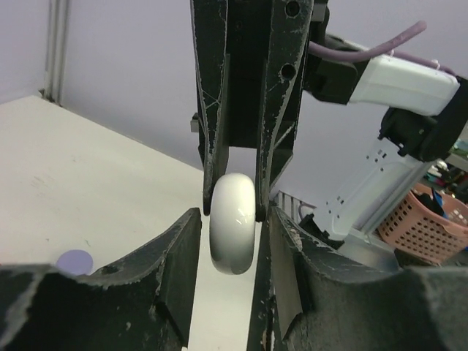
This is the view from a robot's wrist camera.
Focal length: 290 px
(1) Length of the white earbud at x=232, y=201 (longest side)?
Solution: Approximately 45 mm.
